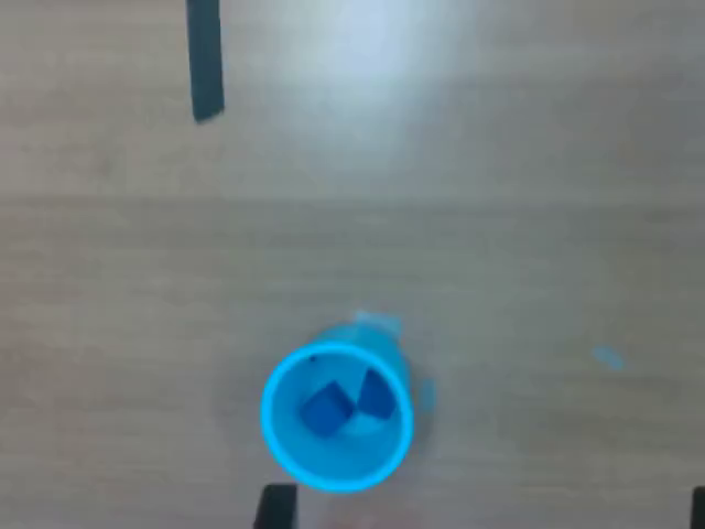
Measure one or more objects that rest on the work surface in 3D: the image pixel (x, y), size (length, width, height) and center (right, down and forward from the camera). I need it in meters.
- blue cup: [367, 451], [0.100, 0.096, 0.075], [-0.005, 0.093, 0.463] m

